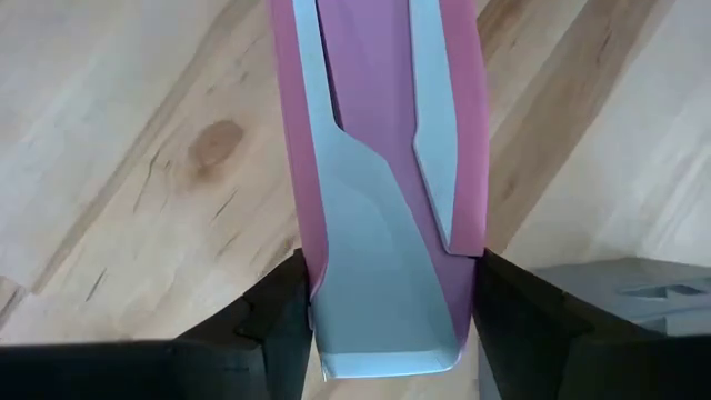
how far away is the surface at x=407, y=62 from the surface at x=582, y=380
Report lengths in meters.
About 0.071 meters.
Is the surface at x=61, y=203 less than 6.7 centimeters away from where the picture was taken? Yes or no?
No.
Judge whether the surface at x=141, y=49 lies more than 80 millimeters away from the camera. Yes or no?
Yes.
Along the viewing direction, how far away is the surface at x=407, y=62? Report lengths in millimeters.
About 83 millimeters.
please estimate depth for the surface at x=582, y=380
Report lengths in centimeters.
About 5.8 centimeters.
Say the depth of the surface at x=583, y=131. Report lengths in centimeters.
About 20.5 centimeters.
